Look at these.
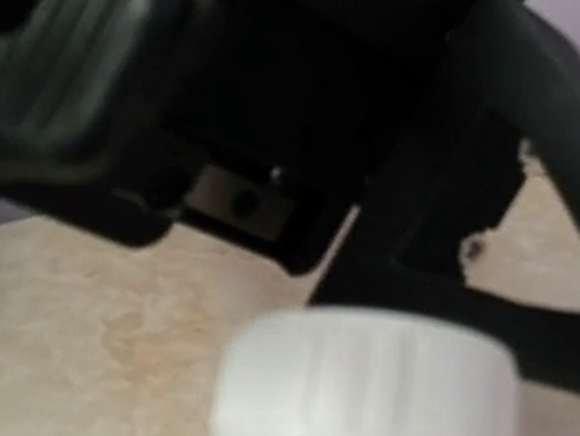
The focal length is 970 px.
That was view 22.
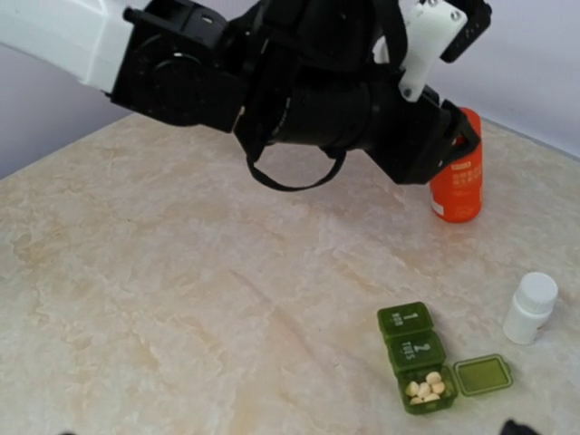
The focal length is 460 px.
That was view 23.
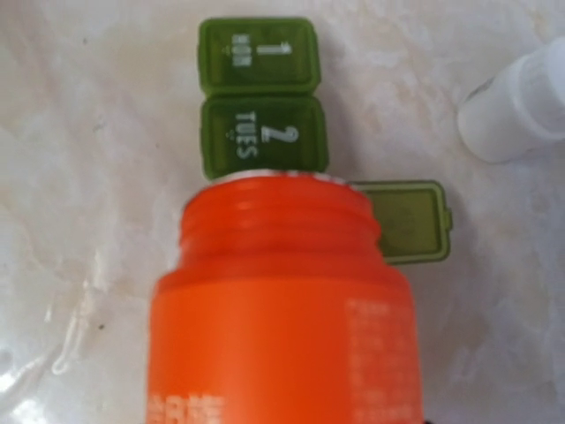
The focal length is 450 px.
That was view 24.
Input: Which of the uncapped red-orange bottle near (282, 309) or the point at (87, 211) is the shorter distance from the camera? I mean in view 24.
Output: Should be the uncapped red-orange bottle near (282, 309).
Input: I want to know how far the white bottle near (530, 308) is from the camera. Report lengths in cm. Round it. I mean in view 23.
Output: The camera is 32 centimeters from the white bottle near (530, 308).
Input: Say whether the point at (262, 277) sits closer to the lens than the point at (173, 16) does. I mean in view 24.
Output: yes
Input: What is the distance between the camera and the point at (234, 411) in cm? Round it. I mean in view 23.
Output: Close to 34 centimeters.
